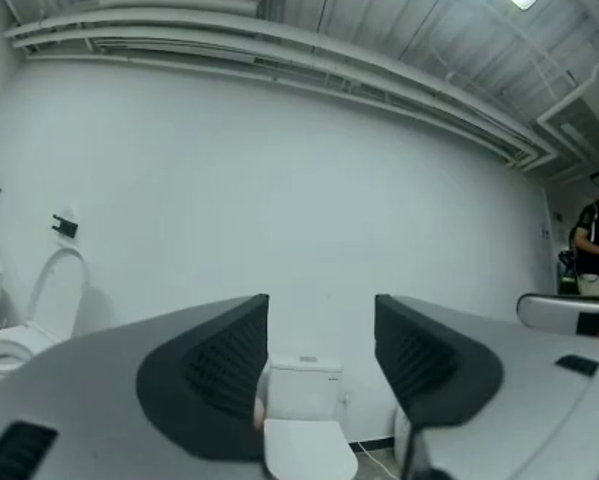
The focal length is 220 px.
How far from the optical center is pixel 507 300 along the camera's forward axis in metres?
1.498

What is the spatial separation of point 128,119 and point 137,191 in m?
0.596

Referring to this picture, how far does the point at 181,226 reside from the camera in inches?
48.52

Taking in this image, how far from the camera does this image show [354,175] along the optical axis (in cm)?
142.8

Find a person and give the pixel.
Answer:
(598, 237)

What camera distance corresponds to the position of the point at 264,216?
1.308 m

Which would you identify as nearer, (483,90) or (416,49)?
(416,49)

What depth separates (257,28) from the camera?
981 mm

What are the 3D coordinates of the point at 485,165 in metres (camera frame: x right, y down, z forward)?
(1.834, -0.661, 1.673)

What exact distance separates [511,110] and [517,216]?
1.090m

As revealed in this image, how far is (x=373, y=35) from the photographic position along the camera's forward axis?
116.1cm

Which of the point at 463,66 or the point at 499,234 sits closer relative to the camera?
the point at 463,66

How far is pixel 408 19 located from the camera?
953 millimetres

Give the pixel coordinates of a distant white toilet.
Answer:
(306, 439)

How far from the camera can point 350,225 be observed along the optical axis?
1.375 m

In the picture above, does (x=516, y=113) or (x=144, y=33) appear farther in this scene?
(x=516, y=113)

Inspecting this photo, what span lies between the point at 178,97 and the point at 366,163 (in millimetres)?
1482

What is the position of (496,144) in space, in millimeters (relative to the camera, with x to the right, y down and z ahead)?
(2005, -875, 1605)

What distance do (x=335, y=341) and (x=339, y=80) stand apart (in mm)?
1864
